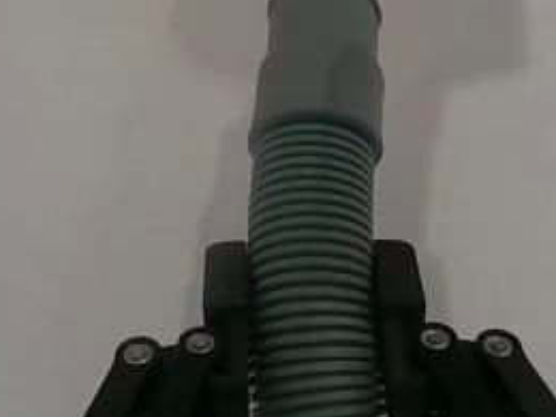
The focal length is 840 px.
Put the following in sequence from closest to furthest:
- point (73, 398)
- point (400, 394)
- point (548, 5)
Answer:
point (400, 394), point (73, 398), point (548, 5)

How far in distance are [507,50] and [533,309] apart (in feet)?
0.28

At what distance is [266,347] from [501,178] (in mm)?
101

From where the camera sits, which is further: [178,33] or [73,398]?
[178,33]

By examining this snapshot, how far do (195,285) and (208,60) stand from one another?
8.0 centimetres

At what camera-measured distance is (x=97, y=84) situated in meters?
0.27

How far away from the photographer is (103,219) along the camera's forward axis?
23.6 centimetres

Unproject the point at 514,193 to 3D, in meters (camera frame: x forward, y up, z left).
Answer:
(0.224, 0.004, -0.063)

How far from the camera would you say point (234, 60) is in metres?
0.26

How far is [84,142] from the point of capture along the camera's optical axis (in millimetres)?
252

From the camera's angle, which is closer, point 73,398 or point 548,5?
point 73,398

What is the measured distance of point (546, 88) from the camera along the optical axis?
0.24 meters

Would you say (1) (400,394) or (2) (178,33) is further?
(2) (178,33)

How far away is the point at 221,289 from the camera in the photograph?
15.6 centimetres

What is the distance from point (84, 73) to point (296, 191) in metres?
0.13

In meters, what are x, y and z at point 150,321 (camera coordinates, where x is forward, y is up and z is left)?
(0.215, -0.029, 0.032)

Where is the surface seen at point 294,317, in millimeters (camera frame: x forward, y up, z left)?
(155, -20, -3)

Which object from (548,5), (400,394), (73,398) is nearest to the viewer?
(400,394)

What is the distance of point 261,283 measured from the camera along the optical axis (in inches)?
6.26

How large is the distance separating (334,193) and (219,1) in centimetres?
13.6

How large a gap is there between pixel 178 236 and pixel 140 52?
0.242 ft

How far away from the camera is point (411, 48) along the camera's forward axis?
253 mm

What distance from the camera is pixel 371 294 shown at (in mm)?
159
